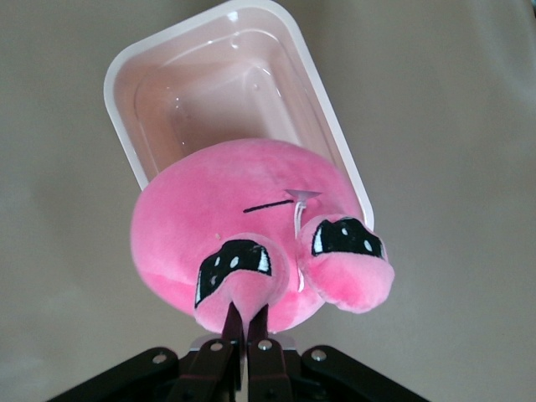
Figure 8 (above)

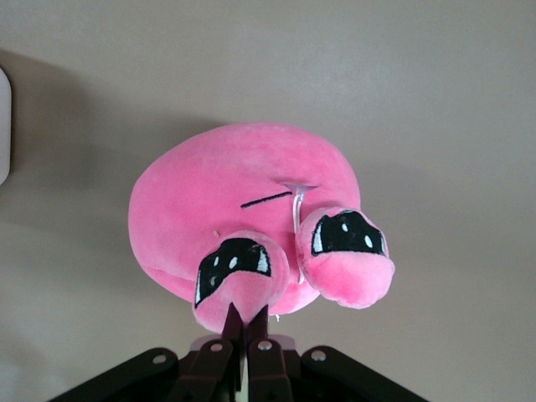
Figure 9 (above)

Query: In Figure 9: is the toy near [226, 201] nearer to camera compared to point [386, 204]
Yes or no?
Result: Yes
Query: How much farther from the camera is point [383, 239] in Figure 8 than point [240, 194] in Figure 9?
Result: 12.5 inches
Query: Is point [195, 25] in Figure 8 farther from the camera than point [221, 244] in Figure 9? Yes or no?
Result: Yes
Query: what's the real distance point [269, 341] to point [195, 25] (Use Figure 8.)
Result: Roughly 14.8 inches
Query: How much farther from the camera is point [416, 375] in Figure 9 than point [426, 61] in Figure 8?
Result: 4.9 inches
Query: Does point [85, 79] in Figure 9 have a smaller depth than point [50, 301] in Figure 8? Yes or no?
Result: Yes
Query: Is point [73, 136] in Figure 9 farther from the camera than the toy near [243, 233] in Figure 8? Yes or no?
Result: Yes
